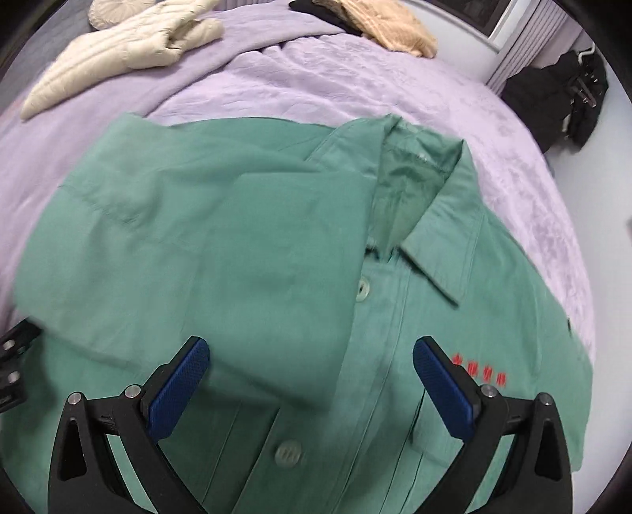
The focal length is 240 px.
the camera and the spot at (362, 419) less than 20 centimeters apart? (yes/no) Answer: Yes.
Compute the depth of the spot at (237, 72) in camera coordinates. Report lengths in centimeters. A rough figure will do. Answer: Approx. 23 centimeters.
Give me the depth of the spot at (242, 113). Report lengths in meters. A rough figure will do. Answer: Approx. 0.19 meters.
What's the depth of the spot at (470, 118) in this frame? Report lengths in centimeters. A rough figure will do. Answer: Approx. 39 centimeters.
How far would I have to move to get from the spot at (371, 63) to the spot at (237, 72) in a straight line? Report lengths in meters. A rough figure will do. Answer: Approx. 0.30 meters.
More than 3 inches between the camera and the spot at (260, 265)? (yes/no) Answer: Yes.
